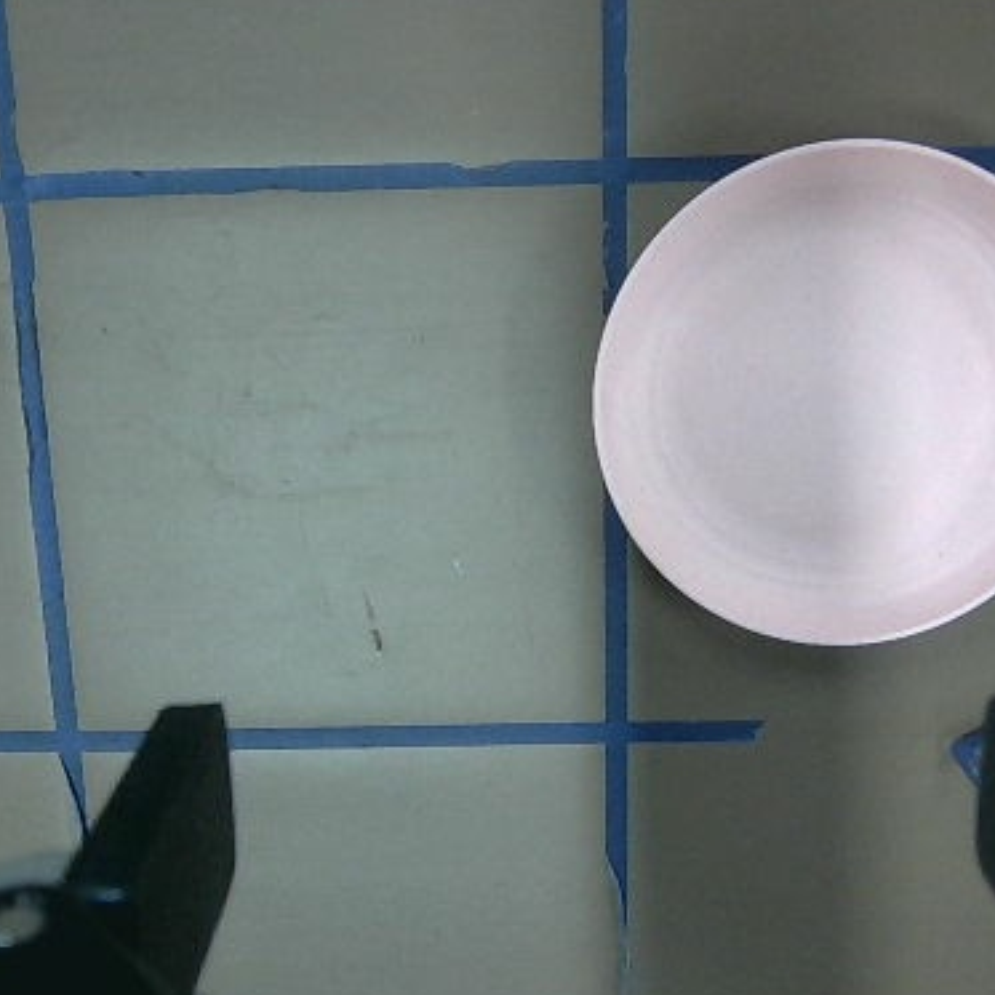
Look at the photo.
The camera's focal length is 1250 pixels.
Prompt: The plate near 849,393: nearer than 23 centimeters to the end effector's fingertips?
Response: No

